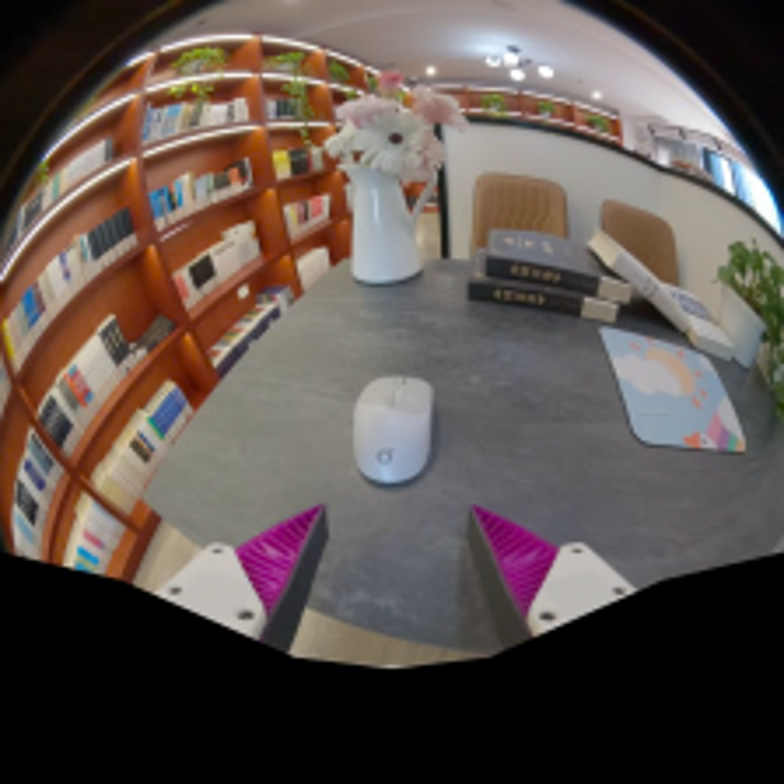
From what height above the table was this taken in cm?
21.3 cm.
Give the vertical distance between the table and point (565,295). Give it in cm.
2.9 cm.
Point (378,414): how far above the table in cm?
3.8 cm.
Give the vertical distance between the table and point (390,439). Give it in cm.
3.0 cm.
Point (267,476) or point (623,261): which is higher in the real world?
Point (623,261).
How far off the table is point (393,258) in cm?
4.2 cm.
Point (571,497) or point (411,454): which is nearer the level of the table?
Point (571,497).
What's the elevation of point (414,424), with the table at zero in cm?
3.2 cm.
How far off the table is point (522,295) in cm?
1.9 cm.
